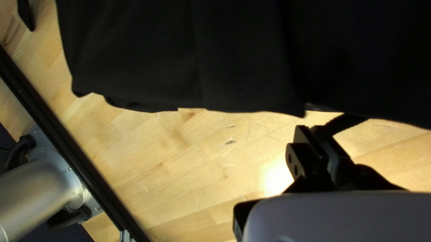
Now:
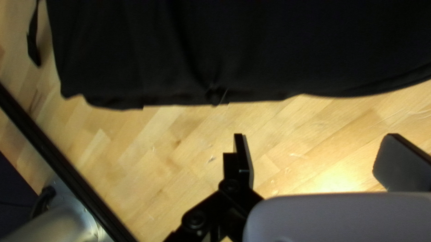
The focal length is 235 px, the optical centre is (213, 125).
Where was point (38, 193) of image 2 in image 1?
[16, 140]
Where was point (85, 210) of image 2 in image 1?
[69, 169]
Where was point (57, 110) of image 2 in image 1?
[39, 48]
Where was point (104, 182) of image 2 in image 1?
[94, 142]
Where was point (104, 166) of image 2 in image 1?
[96, 125]
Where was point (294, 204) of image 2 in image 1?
on the gripper
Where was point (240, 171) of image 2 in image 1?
on the gripper
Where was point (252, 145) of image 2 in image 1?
[287, 134]
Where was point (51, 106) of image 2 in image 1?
[31, 41]
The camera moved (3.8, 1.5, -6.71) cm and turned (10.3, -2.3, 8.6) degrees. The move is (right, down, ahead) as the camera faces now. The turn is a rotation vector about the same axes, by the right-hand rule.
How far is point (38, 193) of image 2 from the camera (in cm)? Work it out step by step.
Same point in image 1: (16, 140)
Lens distortion: small
Without the rotation = (16, 140) rotated by (-10.3, 2.3, -8.6) degrees = (32, 211)
Parallax in y = 211 - 193 = 18 px
Pixels from centre = 211 - 125 = 86 px
Depth = (focal length * move down - pixels from centre * move ahead) / parallax = (235 * 1.5 - 86 * (-6.71)) / 18 = (352.5 - (-577.06)) / 18 = 929.56 / 18 = 51.6 cm
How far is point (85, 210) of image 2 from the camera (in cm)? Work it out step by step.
Same point in image 1: (69, 169)
Lens distortion: small
Without the rotation = (69, 169) rotated by (-10.3, 2.3, -8.6) degrees = (85, 235)
Parallax in y = 235 - 210 = 25 px
Pixels from centre = 235 - 125 = 110 px
Depth = (focal length * move down - pixels from centre * move ahead) / parallax = (235 * 1.5 - 110 * (-6.71)) / 25 = (352.5 - (-738.1)) / 25 = 1090.6 / 25 = 43.6 cm
